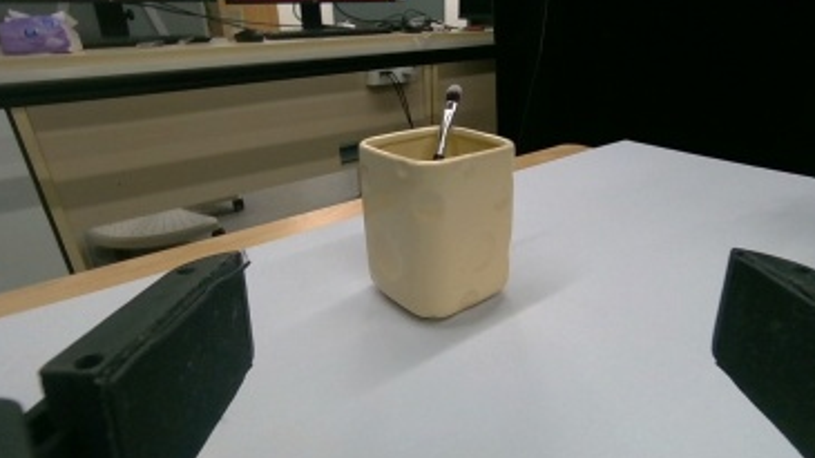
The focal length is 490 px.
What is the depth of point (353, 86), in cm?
157.4
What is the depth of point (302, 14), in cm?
182.1
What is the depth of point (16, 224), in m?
1.148
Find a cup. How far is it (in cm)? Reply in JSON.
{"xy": [436, 202], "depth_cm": 27.7}
